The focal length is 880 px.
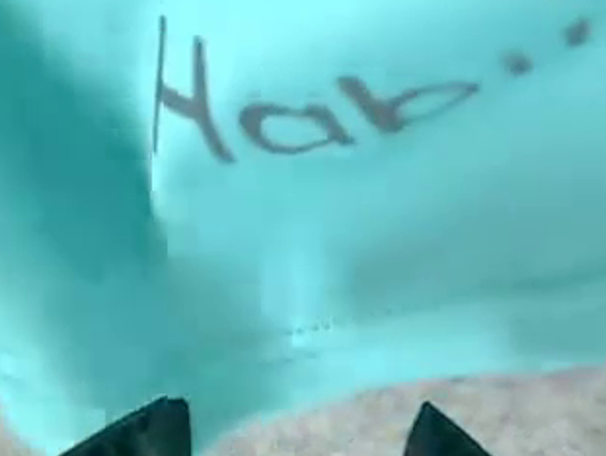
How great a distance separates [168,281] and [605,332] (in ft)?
0.242

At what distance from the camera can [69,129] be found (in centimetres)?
13.5

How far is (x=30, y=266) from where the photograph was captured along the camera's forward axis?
153 mm

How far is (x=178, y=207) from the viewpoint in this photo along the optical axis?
142 millimetres

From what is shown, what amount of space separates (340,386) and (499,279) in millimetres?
38

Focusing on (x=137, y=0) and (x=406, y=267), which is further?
(x=406, y=267)

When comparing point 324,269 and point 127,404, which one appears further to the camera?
point 127,404

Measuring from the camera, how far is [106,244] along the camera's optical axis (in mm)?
149

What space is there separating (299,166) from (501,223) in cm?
3.2

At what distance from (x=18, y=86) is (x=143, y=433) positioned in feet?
0.180

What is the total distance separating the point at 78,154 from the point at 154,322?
0.037 metres

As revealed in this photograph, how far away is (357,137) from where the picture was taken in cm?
12.9

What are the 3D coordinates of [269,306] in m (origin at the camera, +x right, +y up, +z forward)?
(-0.006, -0.014, 0.153)

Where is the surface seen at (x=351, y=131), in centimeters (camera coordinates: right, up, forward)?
(0.7, 1.4, 12.9)

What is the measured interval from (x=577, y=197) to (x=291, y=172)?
0.138 ft

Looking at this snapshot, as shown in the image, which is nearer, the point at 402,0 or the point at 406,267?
the point at 402,0

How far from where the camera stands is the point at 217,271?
0.492ft

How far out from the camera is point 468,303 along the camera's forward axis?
14.8cm

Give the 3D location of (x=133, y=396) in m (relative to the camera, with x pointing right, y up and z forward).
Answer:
(-0.034, -0.033, 0.171)

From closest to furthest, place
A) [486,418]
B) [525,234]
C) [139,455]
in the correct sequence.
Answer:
[139,455], [525,234], [486,418]

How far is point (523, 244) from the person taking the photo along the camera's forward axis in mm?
139

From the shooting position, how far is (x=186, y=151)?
5.31 inches

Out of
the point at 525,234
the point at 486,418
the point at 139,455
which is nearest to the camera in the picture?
the point at 139,455
